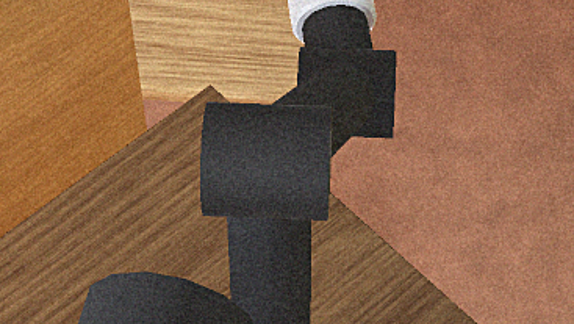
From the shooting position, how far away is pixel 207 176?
1063 mm

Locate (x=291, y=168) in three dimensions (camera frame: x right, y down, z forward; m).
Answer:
(0.003, 0.004, 1.058)

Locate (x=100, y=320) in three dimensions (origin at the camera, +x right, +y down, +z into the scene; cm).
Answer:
(-10.3, 8.7, 95.1)

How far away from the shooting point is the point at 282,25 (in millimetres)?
2203

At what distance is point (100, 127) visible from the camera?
1.738 m

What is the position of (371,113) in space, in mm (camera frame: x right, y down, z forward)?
(68, -39, 1385)

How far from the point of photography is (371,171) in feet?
8.621

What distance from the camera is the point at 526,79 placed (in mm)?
2721

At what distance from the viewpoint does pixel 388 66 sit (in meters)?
1.388

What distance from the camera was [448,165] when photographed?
2.632 meters

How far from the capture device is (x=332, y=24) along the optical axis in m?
1.422

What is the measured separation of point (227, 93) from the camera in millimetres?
2147
